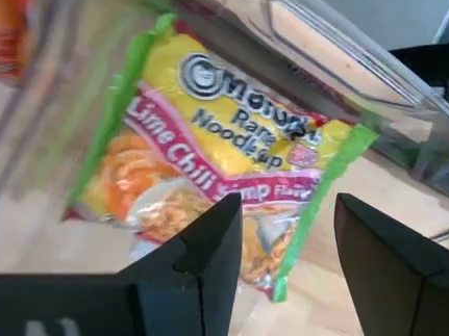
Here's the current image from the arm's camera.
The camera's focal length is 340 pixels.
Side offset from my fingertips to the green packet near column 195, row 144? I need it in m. It's 0.040 metres to the left.
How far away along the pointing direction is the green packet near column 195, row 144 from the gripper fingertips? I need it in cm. Around 4.9 centimetres to go.
